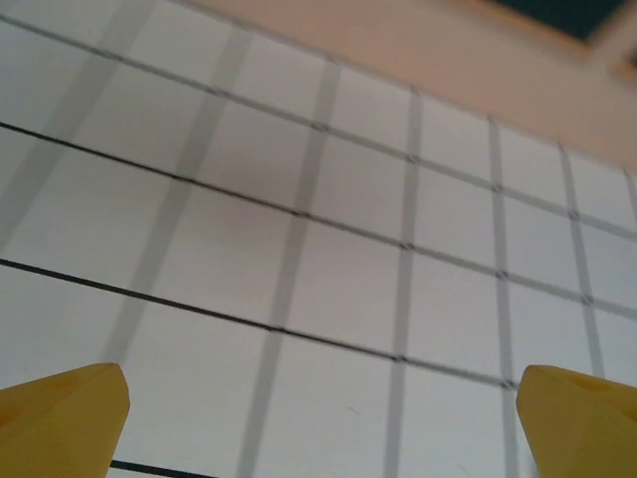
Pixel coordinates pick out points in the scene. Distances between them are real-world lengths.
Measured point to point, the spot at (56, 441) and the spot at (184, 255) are 22.9 cm apart.
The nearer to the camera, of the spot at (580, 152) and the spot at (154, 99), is the spot at (154, 99).
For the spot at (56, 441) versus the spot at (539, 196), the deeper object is the spot at (539, 196).
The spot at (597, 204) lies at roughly 45.3 cm from the camera.
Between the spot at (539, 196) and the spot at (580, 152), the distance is 11.3 cm.
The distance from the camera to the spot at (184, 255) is 29.5 cm.
